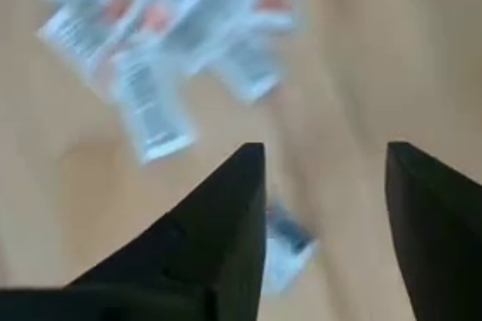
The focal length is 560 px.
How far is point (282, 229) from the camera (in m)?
0.304
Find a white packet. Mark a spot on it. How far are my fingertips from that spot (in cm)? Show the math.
Where the fingertips would meet: pixel (339, 176), depth: about 10.9 cm
White packet: pixel (144, 90), depth: about 31.9 cm
Forward = object depth - fingertip depth = 31.9 - 10.9 = 21.0 cm
Right of the fingertips: about -9.1 cm
Down from the fingertips: about -1.3 cm
Total distance = sqrt(forward^2 + right^2 + down^2) = sqrt(21.0^2 + (-9.1)^2 + (-1.3)^2) = 22.9 cm
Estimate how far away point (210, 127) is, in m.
0.314
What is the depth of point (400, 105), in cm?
29.7
